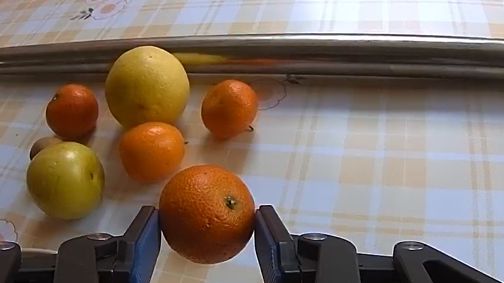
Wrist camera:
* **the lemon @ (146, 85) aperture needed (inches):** 2.1
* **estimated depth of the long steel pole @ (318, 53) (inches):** 11.0
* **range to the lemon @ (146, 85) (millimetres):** 267
